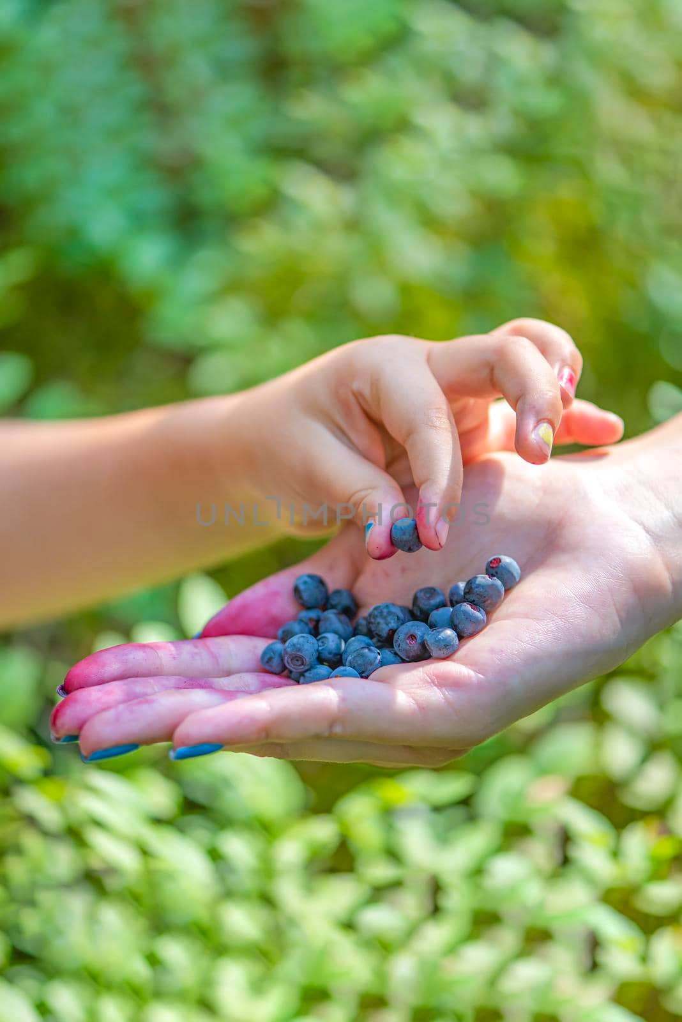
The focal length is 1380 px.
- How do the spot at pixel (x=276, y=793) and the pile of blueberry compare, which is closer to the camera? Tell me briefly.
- The pile of blueberry, it seems.
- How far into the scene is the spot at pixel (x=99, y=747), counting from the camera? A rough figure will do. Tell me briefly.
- It's about 13in away.
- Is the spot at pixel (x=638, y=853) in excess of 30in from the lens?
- No.
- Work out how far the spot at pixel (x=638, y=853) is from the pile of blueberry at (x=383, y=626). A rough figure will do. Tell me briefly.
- Close to 5in.
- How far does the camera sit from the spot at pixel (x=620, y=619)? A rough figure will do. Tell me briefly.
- That's 15in.
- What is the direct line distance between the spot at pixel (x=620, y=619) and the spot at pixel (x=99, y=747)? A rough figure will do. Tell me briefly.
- That's roughly 6in.
